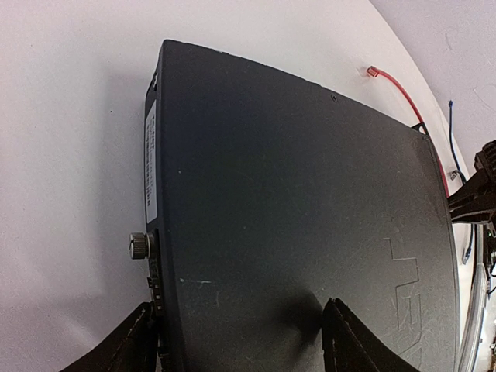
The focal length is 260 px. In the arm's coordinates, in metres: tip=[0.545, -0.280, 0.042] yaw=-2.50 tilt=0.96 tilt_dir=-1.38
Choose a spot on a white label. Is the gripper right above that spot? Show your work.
White label: at (152, 174)
Where the gripper would land: (240, 317)
Gap right in the image: about -0.038 m
Gap up in the image: about 0.051 m
Image right, in the arm's axes = (cos(yaw), sin(yaw)) = (cos(-2.50), sin(-2.50)) = (-0.801, -0.598)
Image up, in the arm's axes = (-sin(yaw), cos(yaw)) = (0.598, -0.801)
Move = gap right * image right + gap up * image up = -0.038 * (-0.801, -0.598) + 0.051 * (0.598, -0.801) = (0.061, -0.018) m
New position = tip + move = (0.545, -0.280) + (0.061, -0.018) = (0.606, -0.298) m
Distance to move = sqrt(0.061^2 + (-0.018)^2) = 0.064 m
Lined up (within 0.02 m)? 0.064 >= 0.02, so no
